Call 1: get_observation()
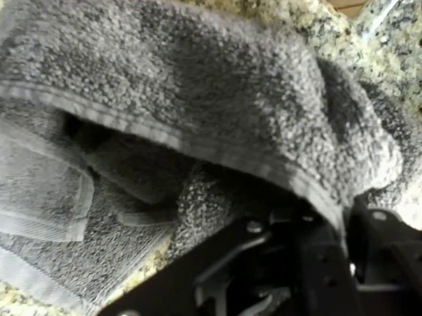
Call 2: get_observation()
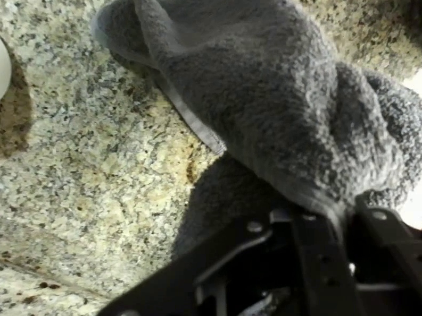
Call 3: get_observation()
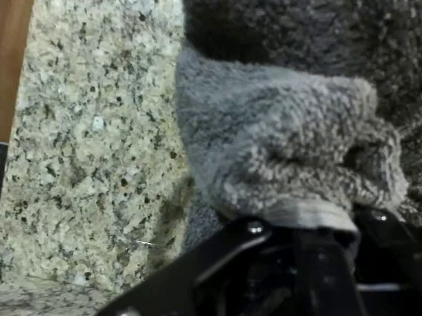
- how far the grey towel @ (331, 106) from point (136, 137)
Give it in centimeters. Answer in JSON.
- {"value_cm": 18.4}
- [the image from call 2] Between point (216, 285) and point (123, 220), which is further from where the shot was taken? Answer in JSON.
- {"value": "point (123, 220)"}
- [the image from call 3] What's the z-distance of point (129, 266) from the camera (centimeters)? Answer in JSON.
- {"value_cm": 29.5}
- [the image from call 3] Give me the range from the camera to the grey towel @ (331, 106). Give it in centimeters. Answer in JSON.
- {"value_cm": 13.5}
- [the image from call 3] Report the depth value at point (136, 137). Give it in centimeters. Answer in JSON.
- {"value_cm": 29.2}
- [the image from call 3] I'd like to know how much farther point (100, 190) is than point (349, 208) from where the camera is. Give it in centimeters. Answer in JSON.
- {"value_cm": 15.5}
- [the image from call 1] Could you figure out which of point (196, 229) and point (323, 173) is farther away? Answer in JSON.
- {"value": "point (196, 229)"}
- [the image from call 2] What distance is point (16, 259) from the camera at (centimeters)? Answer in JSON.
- {"value_cm": 49.8}
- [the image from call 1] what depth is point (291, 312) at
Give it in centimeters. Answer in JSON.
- {"value_cm": 8.7}
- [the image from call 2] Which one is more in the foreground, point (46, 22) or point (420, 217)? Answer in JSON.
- {"value": "point (46, 22)"}
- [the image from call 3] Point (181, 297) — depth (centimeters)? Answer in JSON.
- {"value_cm": 9.2}
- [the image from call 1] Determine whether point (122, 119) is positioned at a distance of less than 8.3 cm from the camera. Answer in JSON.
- {"value": false}
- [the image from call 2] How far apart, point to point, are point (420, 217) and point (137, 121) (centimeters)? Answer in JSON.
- {"value_cm": 42.3}
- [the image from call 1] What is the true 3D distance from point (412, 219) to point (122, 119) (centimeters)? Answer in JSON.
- {"value_cm": 28.3}
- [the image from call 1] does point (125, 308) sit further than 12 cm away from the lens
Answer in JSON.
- {"value": false}
